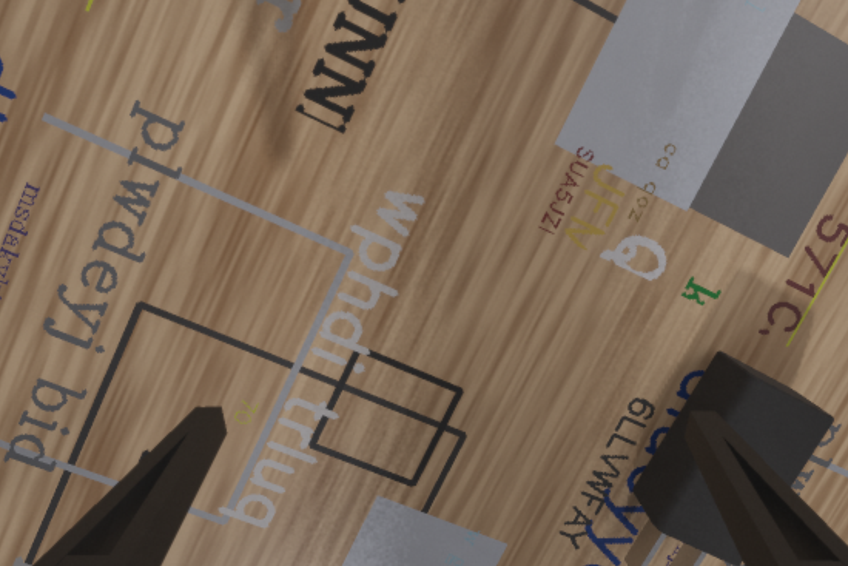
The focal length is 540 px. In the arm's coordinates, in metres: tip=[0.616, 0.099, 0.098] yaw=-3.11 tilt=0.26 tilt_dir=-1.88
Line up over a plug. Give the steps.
Plug: at (682, 483)
Spot straight below the gripper: (443, 340)
Gap right in the picture ≈ 0.057 m
Gap up in the picture ≈ -0.032 m
Picture right, in the arm's axes = (cos(yaw), sin(yaw)) = (cos(-3.11), sin(-3.11)) = (-1.000, -0.032)
Picture up, in the arm's axes = (-sin(yaw), cos(yaw)) = (0.032, -1.000)
Move = gap right · picture right + gap up · picture up = 0.057 · (-1.000, -0.032) + (-0.032) · (0.032, -1.000) = (-0.058, 0.030) m
Goal = tip + move = (0.616, 0.099) + (-0.058, 0.030) = (0.558, 0.129) m
Distance to move = √((-0.058)² + 0.030²) = 0.065 m
Lined up already (within 0.02 m)? 0.065 ≥ 0.02, so no
